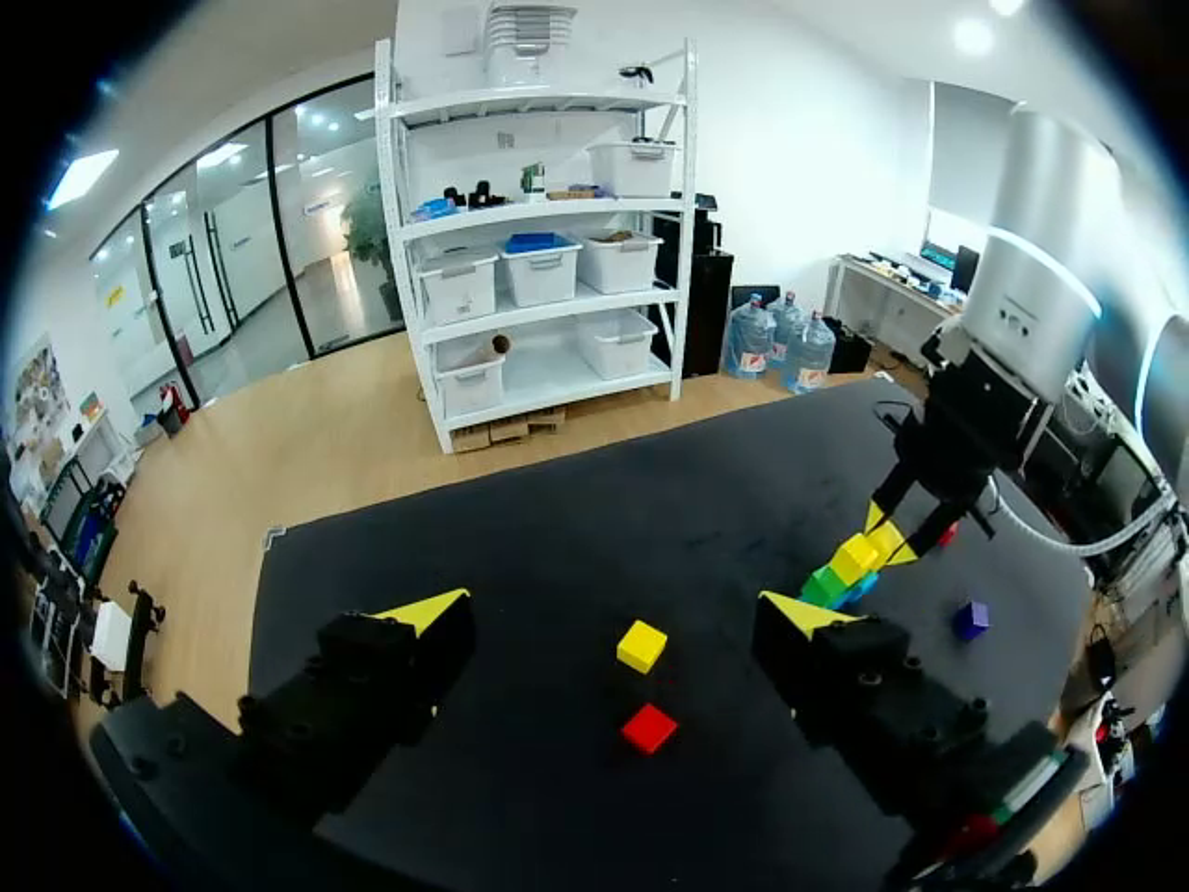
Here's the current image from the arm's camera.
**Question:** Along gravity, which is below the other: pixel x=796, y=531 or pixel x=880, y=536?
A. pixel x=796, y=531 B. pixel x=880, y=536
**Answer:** A. pixel x=796, y=531

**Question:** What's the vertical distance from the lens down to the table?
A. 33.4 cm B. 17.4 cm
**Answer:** A. 33.4 cm

